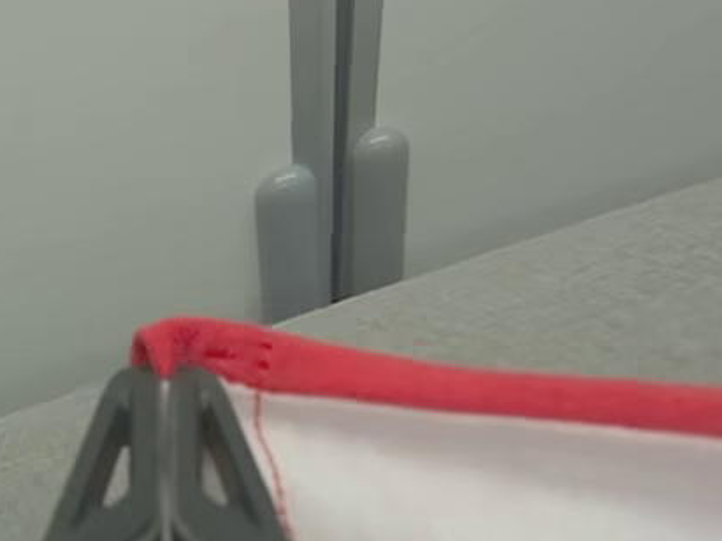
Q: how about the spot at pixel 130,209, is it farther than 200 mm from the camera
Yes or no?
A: yes
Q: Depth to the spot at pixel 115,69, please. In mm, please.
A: That's 452 mm.
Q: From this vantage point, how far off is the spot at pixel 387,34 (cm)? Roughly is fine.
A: Close to 52 cm.
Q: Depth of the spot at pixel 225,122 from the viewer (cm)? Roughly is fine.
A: Maybe 50 cm.
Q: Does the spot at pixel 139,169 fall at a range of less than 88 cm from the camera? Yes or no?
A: yes
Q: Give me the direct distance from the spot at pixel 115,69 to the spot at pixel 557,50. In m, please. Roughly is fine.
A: Close to 0.27 m.
